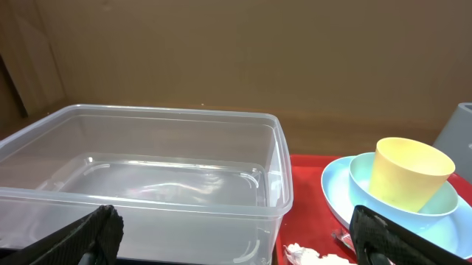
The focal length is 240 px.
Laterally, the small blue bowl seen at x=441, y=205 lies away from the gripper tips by 23.9 cm right.
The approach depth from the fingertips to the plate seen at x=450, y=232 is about 13.4 cm.
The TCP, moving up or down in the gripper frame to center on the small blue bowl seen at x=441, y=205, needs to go 12.5 cm down.
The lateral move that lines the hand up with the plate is 25.7 cm right.
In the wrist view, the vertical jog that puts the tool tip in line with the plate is 16.0 cm down.
